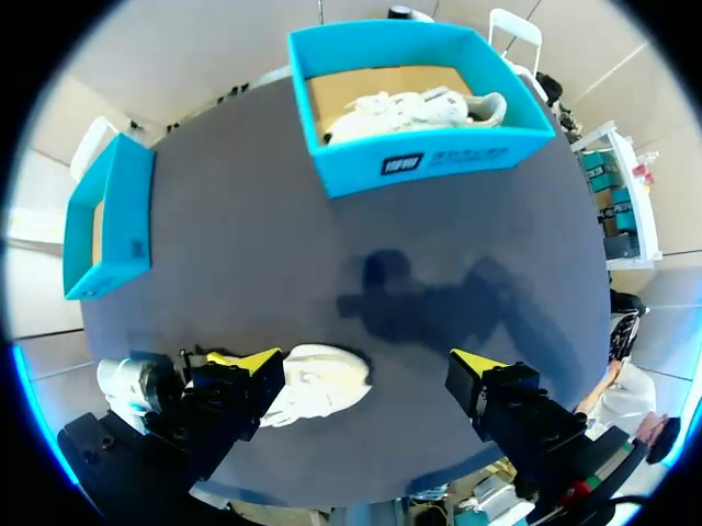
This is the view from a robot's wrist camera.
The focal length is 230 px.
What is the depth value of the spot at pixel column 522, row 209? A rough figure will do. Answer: Approx. 36 cm
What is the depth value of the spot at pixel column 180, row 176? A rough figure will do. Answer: Approx. 34 cm
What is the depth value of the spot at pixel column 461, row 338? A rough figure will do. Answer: Approx. 35 cm
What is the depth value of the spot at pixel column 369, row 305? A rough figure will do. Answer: Approx. 34 cm
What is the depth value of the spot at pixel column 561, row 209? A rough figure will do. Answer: Approx. 37 cm
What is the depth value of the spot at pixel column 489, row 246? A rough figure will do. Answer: Approx. 36 cm
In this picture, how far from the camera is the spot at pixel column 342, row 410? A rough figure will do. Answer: Approx. 33 cm
